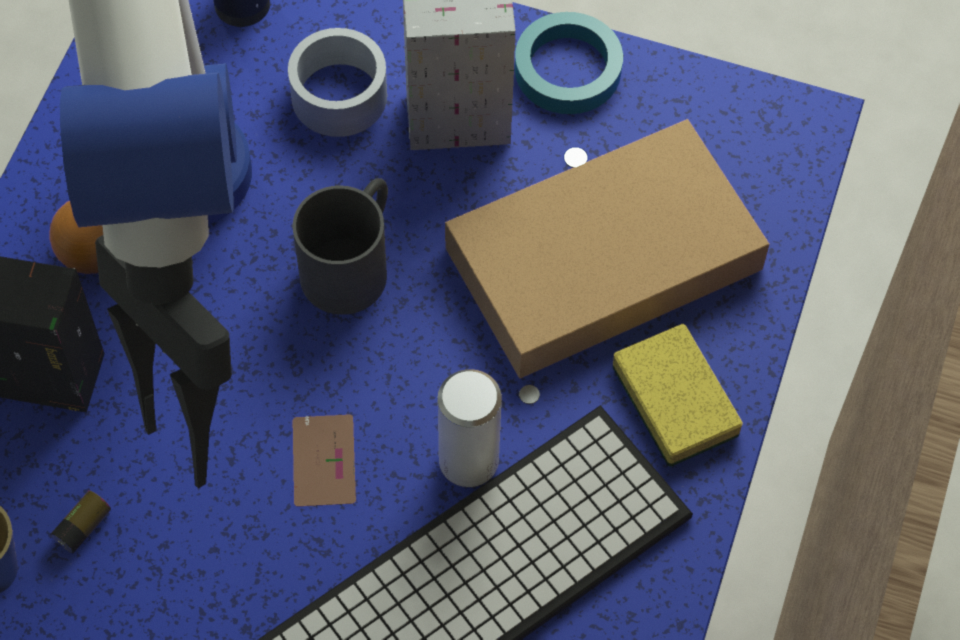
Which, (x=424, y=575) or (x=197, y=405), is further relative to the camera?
(x=424, y=575)

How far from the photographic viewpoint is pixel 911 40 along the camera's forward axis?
9.714 feet

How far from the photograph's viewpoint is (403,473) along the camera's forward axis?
180.7 cm

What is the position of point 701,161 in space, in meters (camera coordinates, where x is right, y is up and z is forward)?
(0.206, 0.147, 1.905)

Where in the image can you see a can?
(469, 427)

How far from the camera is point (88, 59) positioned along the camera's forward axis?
130.4cm

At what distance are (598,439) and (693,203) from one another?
0.798 feet

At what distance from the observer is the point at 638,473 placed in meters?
1.79

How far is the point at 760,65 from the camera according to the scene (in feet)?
9.64

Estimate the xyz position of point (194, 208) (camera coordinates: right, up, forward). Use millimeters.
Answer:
(-181, 71, 1297)

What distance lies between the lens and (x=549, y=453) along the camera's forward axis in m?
1.80

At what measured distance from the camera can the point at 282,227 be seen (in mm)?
1923

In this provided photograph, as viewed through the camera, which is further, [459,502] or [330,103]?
[330,103]

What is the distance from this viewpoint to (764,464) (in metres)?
2.65

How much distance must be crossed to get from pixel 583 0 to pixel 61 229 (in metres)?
1.31

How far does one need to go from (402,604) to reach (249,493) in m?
0.17

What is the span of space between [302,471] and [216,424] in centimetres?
9.1

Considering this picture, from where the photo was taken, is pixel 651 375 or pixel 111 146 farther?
pixel 651 375
